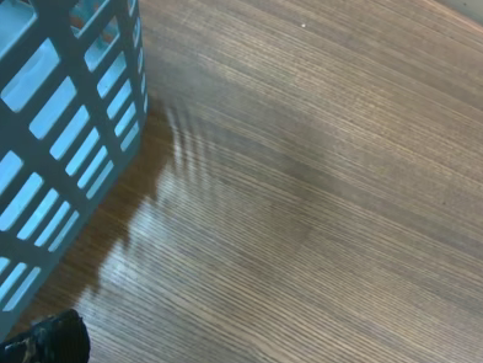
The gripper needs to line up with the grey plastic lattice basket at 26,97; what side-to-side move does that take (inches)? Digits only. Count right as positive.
-3.9
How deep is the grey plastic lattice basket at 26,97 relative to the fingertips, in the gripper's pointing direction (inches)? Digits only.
2.9
